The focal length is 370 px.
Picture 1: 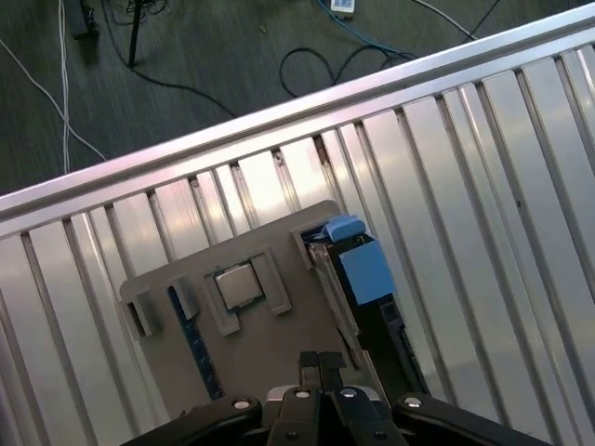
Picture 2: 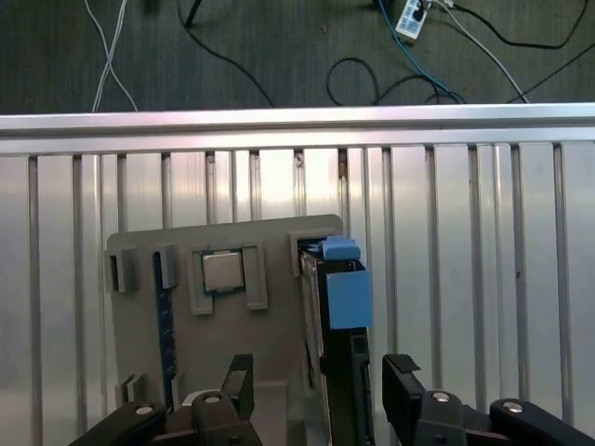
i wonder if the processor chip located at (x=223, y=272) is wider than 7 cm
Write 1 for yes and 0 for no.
0
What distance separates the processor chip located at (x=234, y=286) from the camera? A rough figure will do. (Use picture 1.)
31 cm
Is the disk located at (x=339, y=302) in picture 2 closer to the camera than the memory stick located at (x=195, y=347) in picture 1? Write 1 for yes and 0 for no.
1
